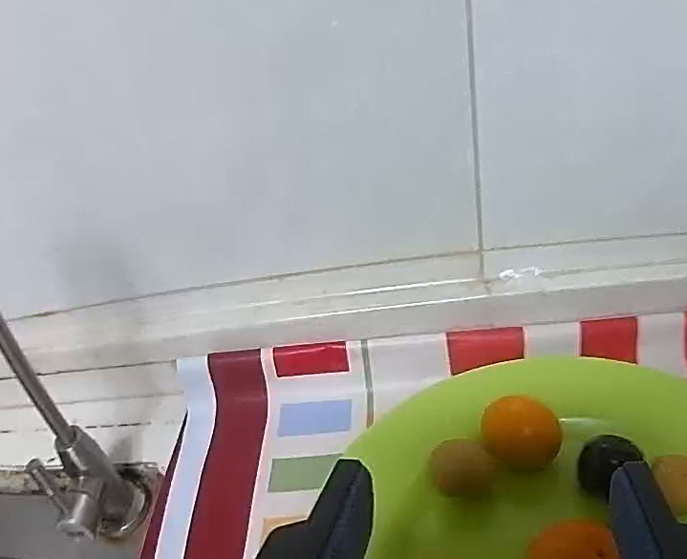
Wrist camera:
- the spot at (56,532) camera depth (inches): 12
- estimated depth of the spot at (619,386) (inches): 10
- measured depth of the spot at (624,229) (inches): 11
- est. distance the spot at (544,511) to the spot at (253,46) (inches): 10
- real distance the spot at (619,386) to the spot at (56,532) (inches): 13
